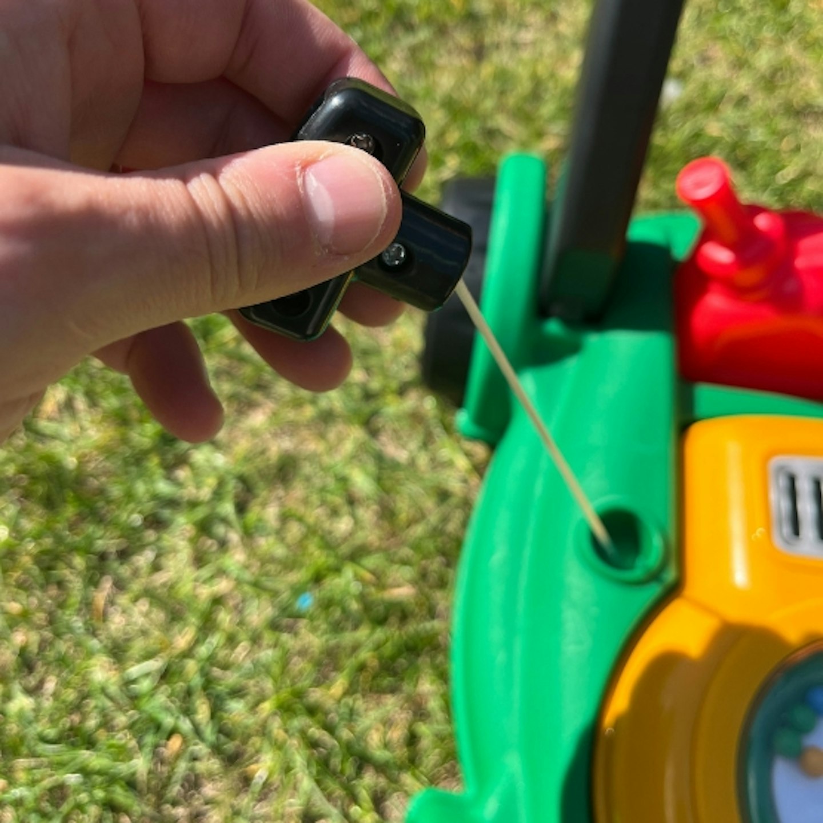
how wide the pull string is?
about 0.2 cm
